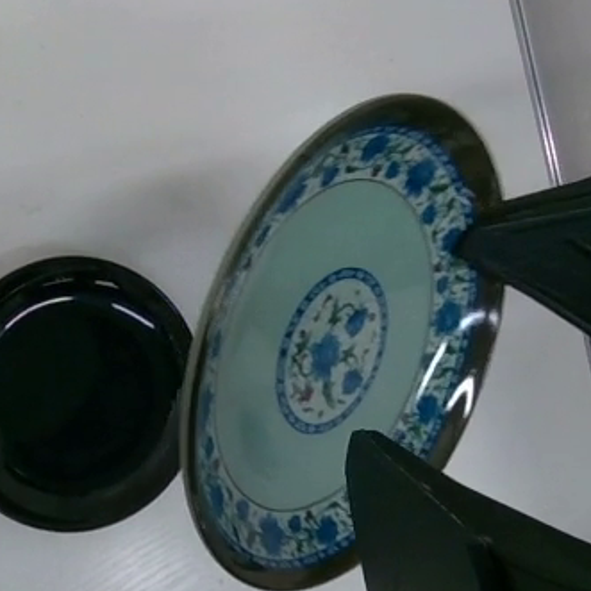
Tell me the gap between the fingertips and the black plate near [68, 352]. 0.25 m.
Left/right offset of the blue-patterned plate near [347, 322] with respect to the end effector? Right by 0.05 m.
Project the fingertip-to-blue-patterned plate near [347, 322] vector onto the approach axis: how long is it? 0.07 m.
